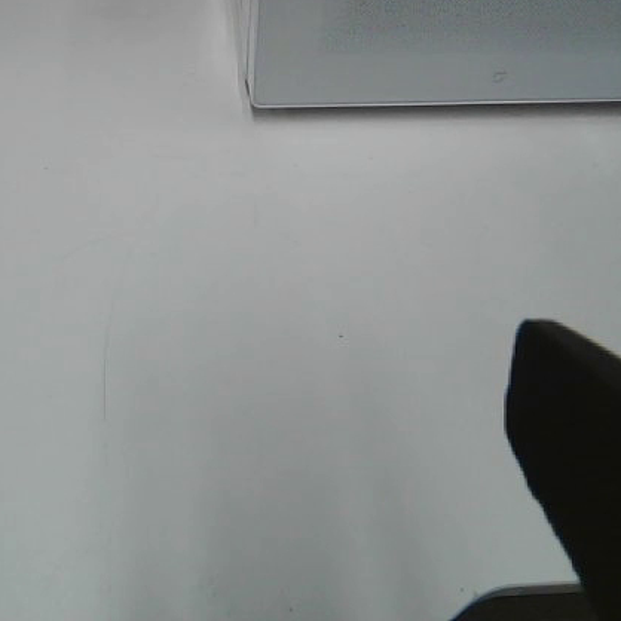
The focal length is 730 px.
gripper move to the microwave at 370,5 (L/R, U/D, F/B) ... Right: 9 centimetres; up: 4 centimetres; forward: 37 centimetres
